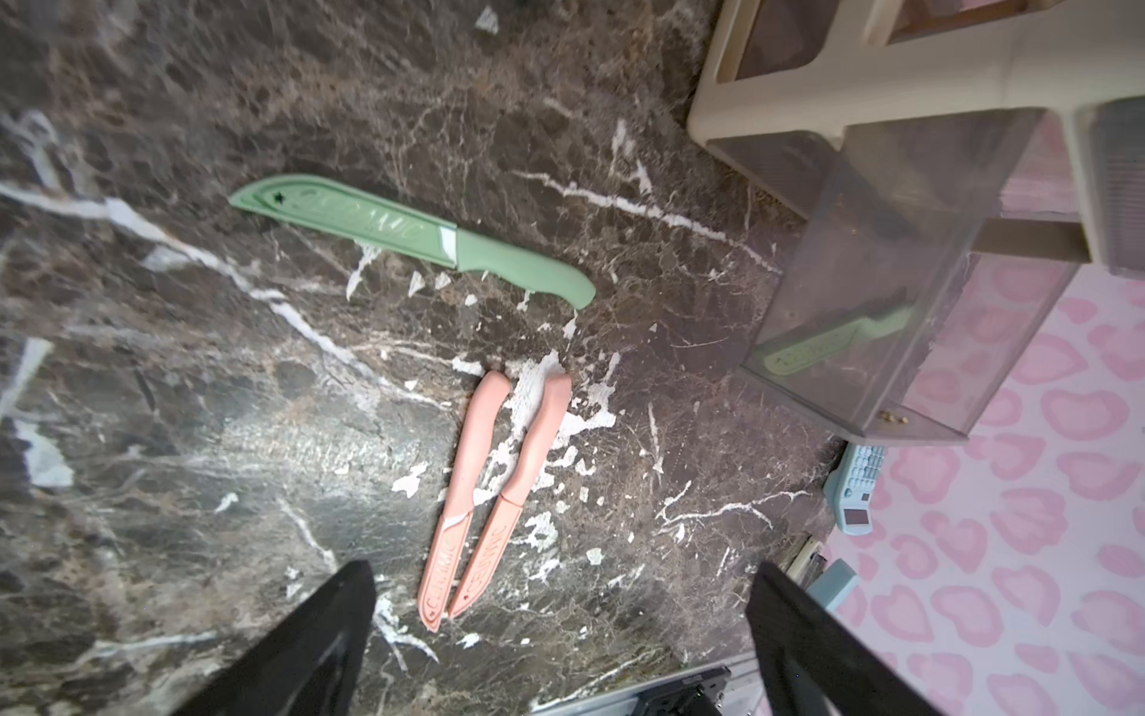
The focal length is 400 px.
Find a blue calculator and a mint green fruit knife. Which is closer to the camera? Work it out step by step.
Blue calculator: pixel (848, 488), depth: about 53.6 cm
Mint green fruit knife: pixel (304, 200), depth: about 15.8 cm
Depths: 15.8 < 53.6
Closer to the camera: mint green fruit knife
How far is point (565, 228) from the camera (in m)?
0.226
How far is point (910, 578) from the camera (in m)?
0.633
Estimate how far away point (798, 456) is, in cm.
48.1
